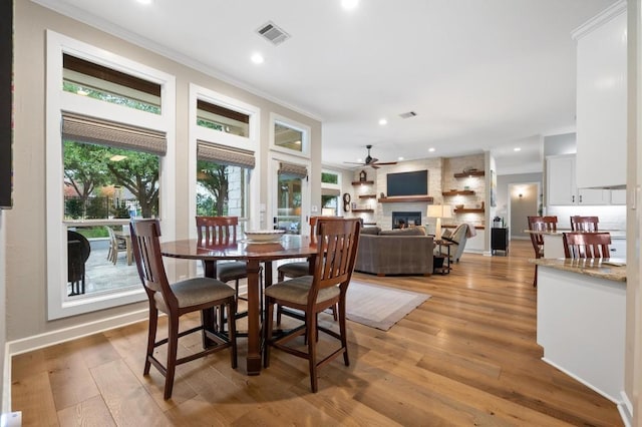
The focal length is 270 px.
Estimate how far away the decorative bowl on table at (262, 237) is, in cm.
217.7
